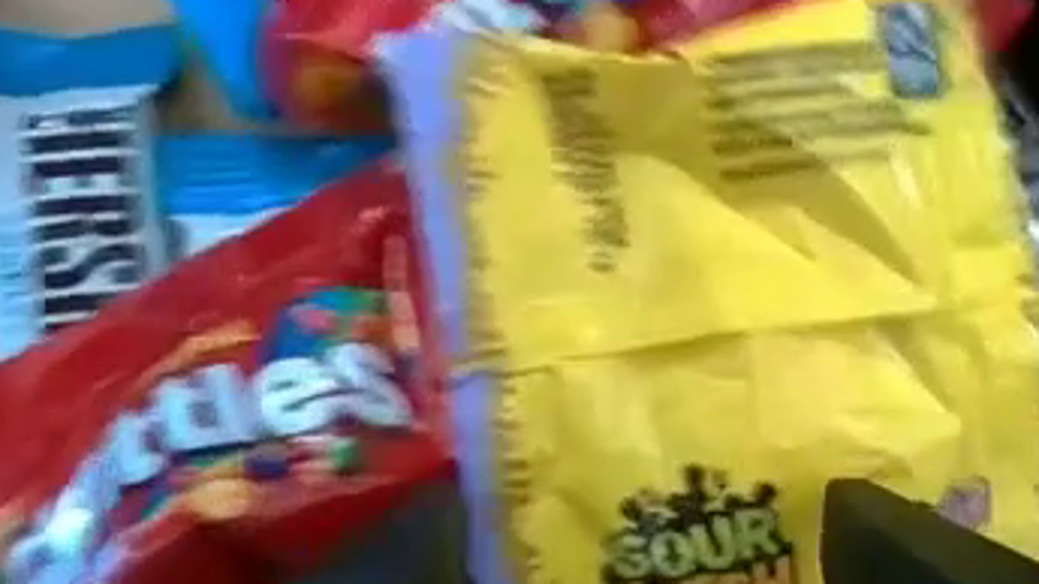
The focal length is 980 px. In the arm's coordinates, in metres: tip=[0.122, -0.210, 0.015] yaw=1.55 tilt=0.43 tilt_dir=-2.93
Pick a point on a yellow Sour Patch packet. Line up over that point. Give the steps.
Yellow Sour Patch packet: pixel (733, 353)
Where the gripper would land: (663, 515)
Offset right in the picture ~ 0.009 m
Offset up in the picture ~ 0.019 m
Picture right, in the arm's axes = (cos(yaw), sin(yaw)) = (cos(1.55), sin(1.55)) = (0.021, 1.000)
Picture up, in the arm's axes = (-sin(yaw), cos(yaw)) = (-1.000, 0.021)
Move = offset right * picture right + offset up * picture up = 0.009 * (0.021, 1.000) + 0.019 * (-1.000, 0.021) = (-0.019, 0.009) m
Goal = tip + move = (0.122, -0.210) + (-0.019, 0.009) = (0.103, -0.201) m
Length of the move = sqrt((-0.019)**2 + 0.009**2) = 0.021 m
Lined up before moving (within 0.02 m)? 0.021 >= 0.02, so no
